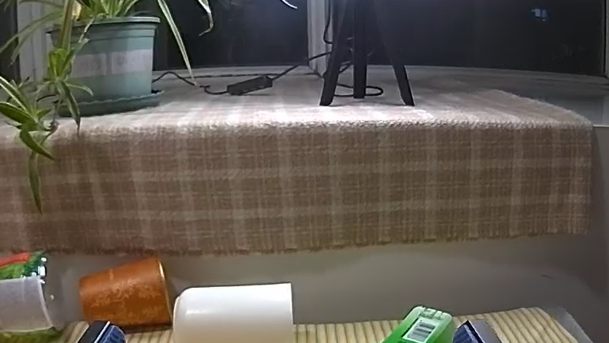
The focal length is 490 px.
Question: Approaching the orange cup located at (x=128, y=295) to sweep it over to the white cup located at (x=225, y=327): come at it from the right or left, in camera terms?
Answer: left

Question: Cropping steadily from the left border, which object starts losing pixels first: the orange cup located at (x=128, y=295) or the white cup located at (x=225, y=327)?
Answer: the orange cup

